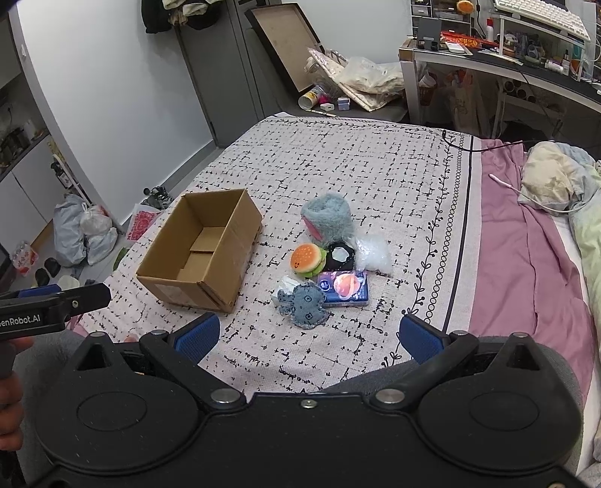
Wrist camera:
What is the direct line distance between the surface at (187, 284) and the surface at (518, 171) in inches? 28.4
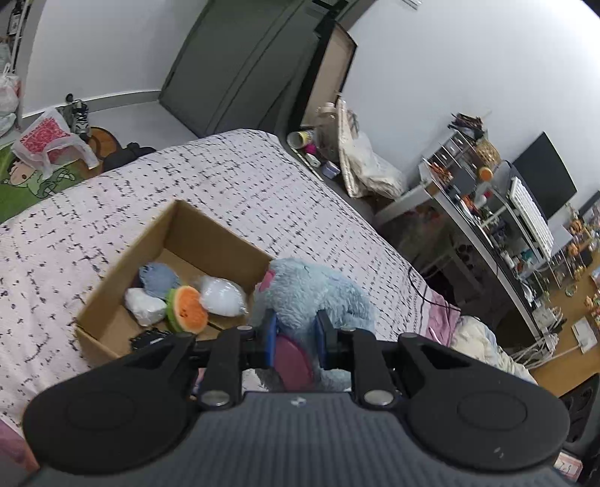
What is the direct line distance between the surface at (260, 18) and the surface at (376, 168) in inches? 37.9
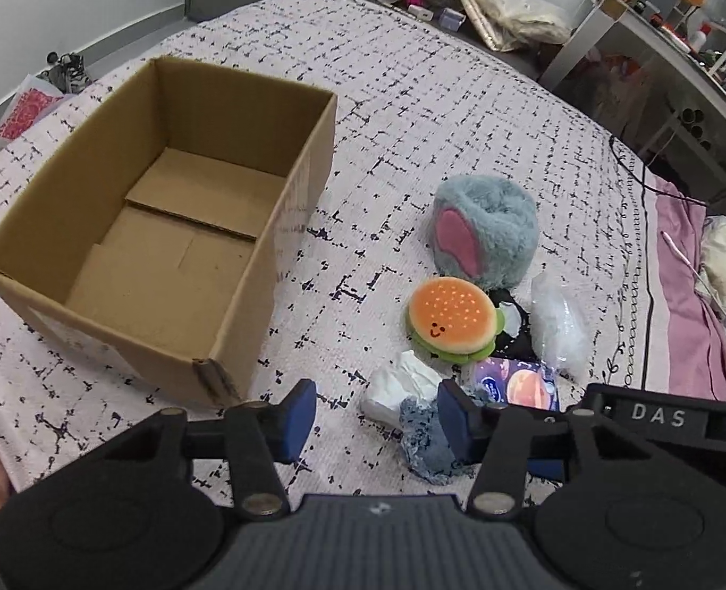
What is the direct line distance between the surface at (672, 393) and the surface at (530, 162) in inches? 12.5
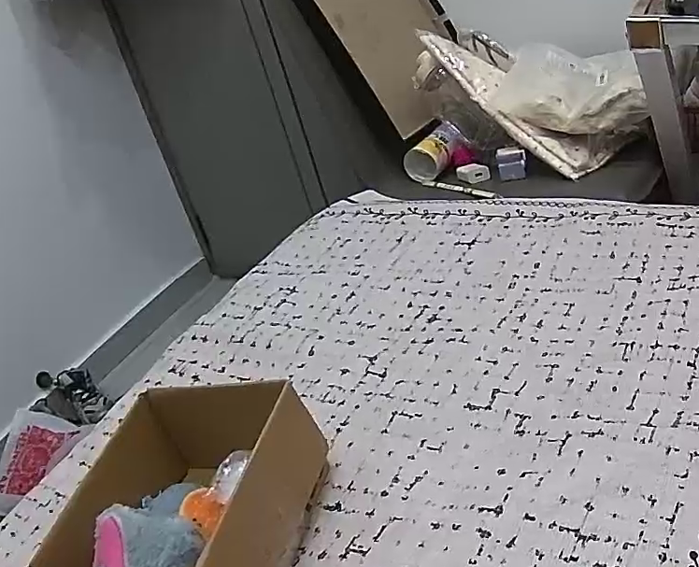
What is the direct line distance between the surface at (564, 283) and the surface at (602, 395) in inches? 7.5
